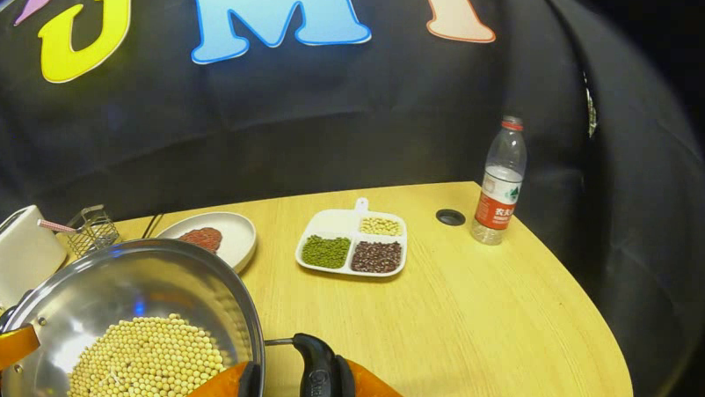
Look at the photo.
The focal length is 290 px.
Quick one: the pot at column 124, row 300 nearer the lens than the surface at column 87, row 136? Yes
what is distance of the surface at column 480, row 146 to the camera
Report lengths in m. 0.647 metres
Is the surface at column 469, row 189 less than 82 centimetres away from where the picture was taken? Yes
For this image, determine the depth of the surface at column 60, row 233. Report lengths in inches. 17.9 inches
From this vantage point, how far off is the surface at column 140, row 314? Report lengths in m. 0.189 metres
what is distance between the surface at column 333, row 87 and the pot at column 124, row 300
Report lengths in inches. 21.3 inches
